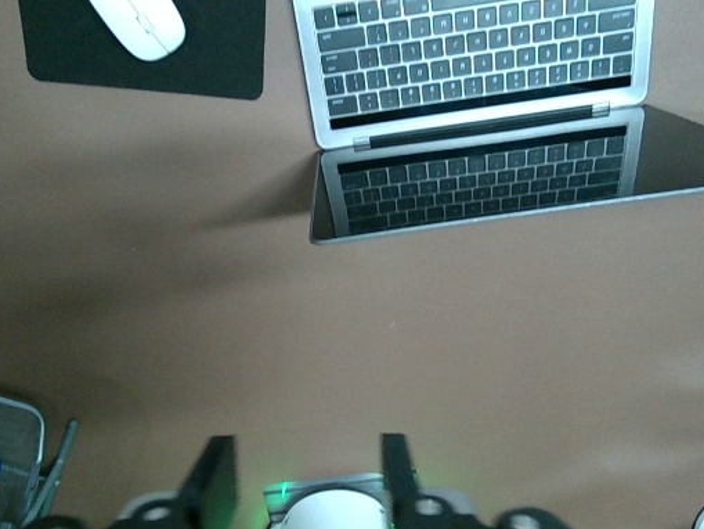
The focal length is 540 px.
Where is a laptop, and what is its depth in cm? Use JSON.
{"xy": [465, 43], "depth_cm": 46.2}
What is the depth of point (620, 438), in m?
0.65
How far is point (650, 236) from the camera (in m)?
0.54
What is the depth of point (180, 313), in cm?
56.9
